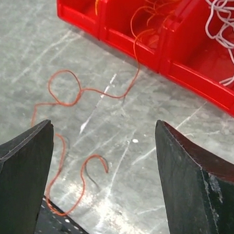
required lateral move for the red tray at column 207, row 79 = Right.
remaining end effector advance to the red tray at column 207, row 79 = 0.13 m.
